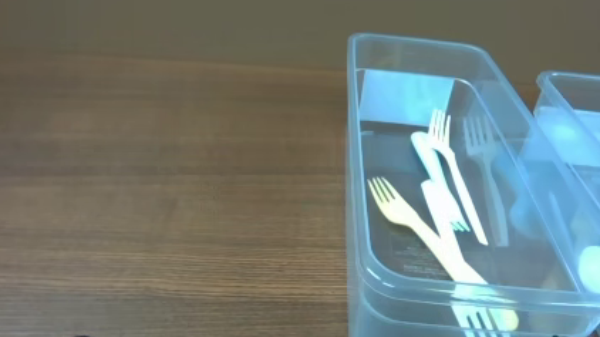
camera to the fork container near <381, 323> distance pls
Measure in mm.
It's about 215 mm away.
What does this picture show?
A clear plastic container holding several pieces of light-coloured cutlery sits on a wood-grain surface, with part of another clear container at the right edge.
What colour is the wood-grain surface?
The wood-grain surface is brown.
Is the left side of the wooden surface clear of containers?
Yes, there are no containers on the left side of the wooden surface.
